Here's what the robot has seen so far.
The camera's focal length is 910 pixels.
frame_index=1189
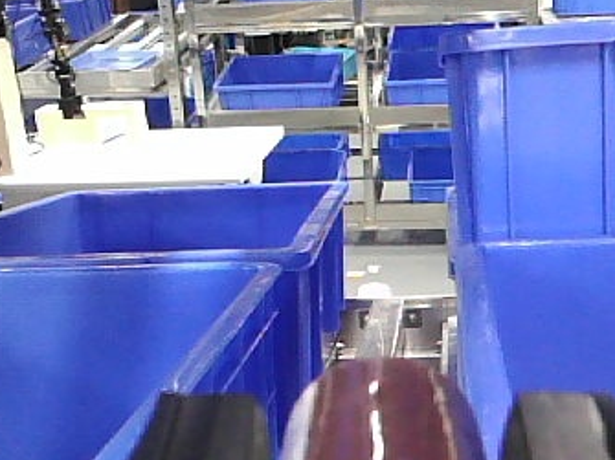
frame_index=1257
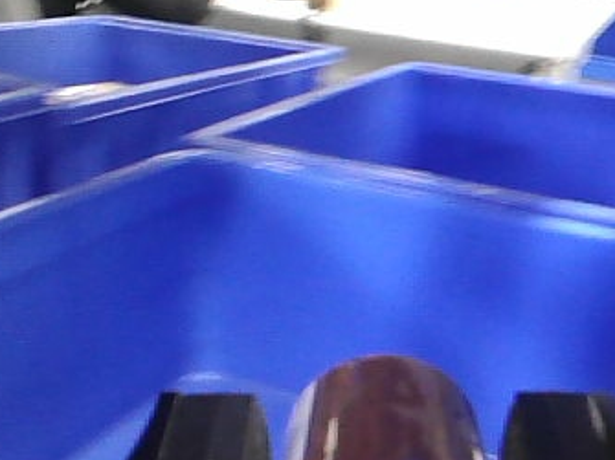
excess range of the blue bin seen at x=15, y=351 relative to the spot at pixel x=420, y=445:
35.0 cm
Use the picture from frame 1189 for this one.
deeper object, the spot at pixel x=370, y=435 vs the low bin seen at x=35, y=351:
The low bin seen at x=35, y=351
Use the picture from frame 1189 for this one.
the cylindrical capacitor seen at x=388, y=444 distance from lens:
10.5 cm
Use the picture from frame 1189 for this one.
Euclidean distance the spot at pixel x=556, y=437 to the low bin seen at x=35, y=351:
60.2 cm
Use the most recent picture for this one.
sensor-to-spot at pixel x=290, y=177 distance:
55.6 cm
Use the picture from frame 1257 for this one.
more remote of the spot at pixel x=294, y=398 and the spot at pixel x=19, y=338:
The spot at pixel x=294, y=398
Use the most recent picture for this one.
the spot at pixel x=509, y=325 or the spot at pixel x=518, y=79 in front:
The spot at pixel x=509, y=325
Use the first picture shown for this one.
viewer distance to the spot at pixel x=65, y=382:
65.9 cm
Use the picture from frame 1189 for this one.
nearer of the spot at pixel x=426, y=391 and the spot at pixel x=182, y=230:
The spot at pixel x=426, y=391
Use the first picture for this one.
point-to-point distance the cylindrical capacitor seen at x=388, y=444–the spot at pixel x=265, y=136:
198.8 cm
